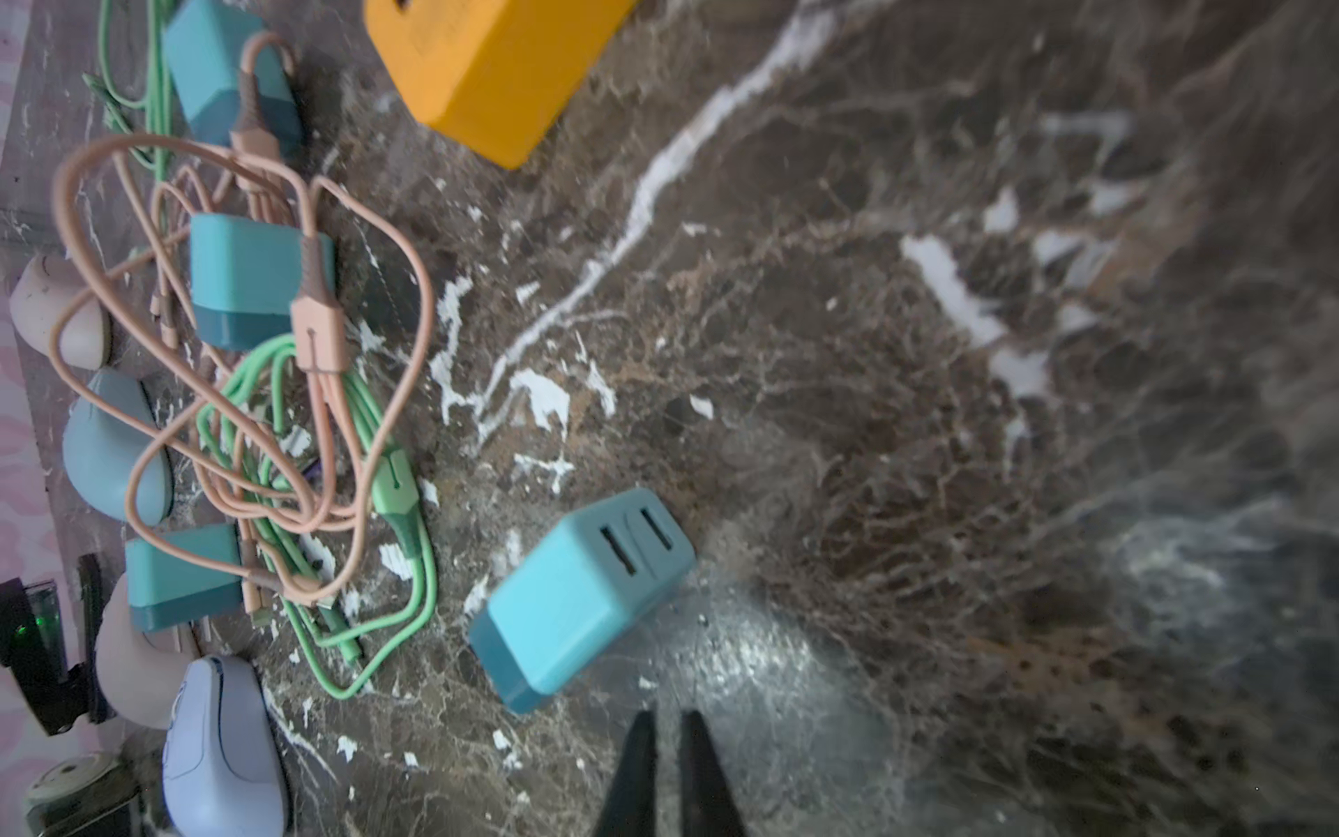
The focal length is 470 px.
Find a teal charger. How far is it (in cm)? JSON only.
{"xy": [580, 601], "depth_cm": 10.1}
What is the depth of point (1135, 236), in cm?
8.4
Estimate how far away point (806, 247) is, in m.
0.111
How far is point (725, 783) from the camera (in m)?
0.063
